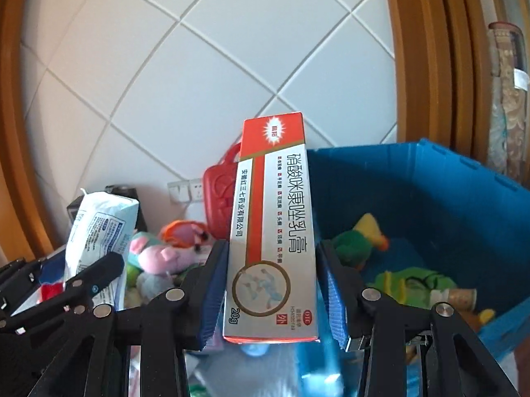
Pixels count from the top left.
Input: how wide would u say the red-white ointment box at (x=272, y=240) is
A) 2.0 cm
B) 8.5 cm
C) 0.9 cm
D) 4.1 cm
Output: D)
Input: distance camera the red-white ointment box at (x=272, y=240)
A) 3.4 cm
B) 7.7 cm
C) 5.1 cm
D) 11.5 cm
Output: D)
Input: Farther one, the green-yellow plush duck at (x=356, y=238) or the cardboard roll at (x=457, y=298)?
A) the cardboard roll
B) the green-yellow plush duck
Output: B)
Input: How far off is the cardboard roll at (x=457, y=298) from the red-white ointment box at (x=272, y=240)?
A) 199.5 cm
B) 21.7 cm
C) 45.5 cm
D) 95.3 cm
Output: C)
